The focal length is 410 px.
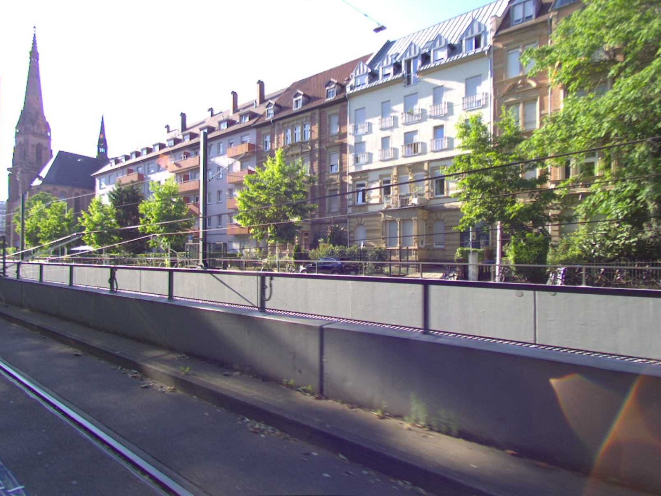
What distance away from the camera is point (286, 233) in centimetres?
2782

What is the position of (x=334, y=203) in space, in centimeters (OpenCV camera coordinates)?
(36, -403, 3805)

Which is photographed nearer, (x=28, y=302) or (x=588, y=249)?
(x=28, y=302)

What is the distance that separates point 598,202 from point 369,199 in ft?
54.8

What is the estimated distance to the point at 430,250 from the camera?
3200 centimetres

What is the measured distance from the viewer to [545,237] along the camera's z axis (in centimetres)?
1923

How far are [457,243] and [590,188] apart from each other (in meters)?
8.72

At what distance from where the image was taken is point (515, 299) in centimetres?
1030

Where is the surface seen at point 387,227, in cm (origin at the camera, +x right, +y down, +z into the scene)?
(442, -158, 3242)

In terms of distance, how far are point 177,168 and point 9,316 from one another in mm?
47427

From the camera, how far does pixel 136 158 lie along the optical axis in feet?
210

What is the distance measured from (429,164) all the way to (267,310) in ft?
68.8

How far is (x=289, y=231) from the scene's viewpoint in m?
27.6

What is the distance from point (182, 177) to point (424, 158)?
109ft

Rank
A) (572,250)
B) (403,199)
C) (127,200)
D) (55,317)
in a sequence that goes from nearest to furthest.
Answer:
(55,317), (572,250), (403,199), (127,200)

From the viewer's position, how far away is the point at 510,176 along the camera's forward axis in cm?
1901

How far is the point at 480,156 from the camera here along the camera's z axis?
1978 cm

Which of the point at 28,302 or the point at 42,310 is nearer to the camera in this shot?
the point at 42,310

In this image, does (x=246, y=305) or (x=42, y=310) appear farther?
(x=246, y=305)

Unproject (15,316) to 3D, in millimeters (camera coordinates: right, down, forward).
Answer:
(-6795, 1445, 8576)

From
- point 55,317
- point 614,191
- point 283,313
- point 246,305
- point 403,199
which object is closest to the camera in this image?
point 55,317

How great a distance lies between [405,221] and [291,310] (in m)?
18.3

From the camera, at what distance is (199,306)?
62.0 ft
